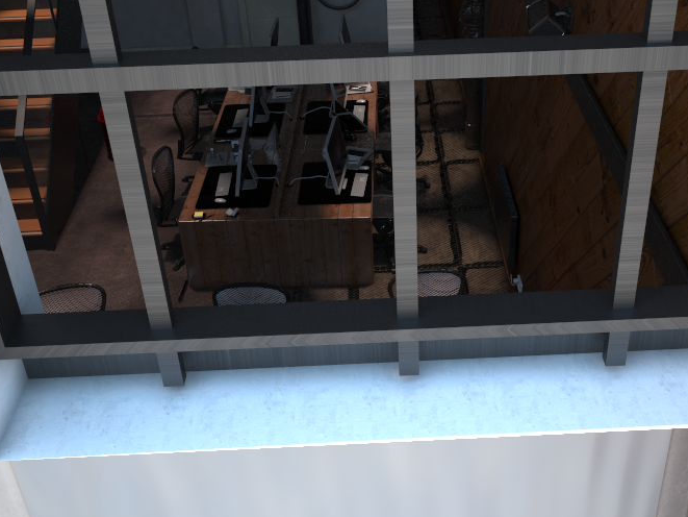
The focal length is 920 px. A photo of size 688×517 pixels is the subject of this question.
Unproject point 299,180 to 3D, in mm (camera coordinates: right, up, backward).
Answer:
(-428, 748, -8959)

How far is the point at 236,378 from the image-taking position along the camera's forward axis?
9.31 feet

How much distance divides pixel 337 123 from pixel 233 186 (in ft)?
3.81

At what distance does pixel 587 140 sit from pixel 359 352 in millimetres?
3057

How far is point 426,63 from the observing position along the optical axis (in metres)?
2.19

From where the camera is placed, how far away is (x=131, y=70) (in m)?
2.21

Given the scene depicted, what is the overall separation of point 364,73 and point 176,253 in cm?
738

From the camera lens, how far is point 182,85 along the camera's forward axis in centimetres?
223

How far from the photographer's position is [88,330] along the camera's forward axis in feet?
8.79

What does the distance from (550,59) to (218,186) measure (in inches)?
274

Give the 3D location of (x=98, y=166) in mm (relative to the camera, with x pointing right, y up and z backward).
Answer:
(-2877, 1081, -11065)

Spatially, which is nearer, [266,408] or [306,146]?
[266,408]

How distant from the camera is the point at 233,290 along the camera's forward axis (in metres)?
6.99

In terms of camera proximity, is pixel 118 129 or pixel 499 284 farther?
pixel 499 284

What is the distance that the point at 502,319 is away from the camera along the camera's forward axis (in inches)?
103

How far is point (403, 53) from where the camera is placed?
2.20m

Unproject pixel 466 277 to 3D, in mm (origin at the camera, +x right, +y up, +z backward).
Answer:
(1168, -183, -8717)

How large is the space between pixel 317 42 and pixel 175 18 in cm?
211

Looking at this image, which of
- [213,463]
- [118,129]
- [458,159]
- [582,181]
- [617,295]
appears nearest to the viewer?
[118,129]

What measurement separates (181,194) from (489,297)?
8.04m

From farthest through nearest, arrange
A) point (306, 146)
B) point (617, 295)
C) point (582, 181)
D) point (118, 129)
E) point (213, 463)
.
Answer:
1. point (306, 146)
2. point (582, 181)
3. point (213, 463)
4. point (617, 295)
5. point (118, 129)

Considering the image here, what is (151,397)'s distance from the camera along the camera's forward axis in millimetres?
2793

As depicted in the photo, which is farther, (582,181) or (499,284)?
(499,284)
